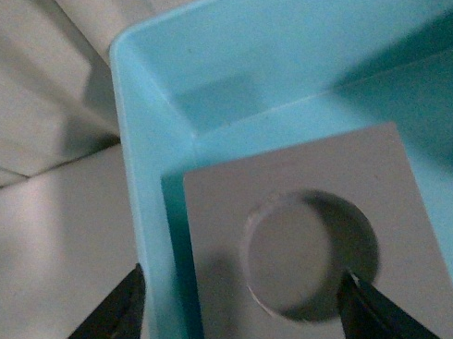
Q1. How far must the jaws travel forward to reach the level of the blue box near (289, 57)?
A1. 149 millimeters

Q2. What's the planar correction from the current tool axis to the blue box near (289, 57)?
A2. Right 44 millimeters and up 31 millimeters

